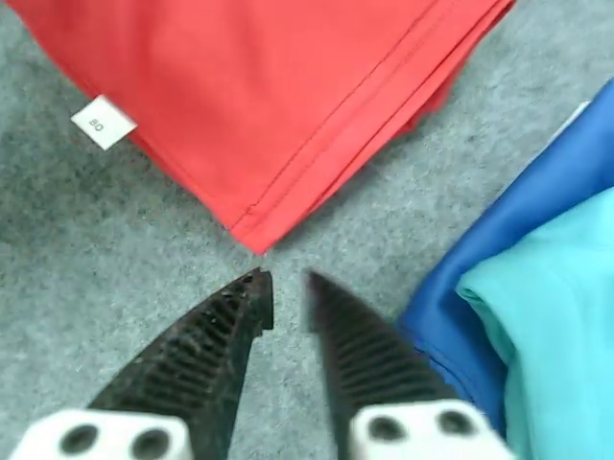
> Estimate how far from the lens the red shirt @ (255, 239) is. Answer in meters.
0.17 meters
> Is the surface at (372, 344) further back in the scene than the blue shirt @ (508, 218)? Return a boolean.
false
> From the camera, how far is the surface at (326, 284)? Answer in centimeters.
13 centimeters
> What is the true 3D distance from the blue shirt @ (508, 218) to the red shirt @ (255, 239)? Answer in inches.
4 inches
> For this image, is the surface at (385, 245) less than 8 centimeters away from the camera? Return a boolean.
false
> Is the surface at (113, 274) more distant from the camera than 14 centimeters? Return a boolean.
true
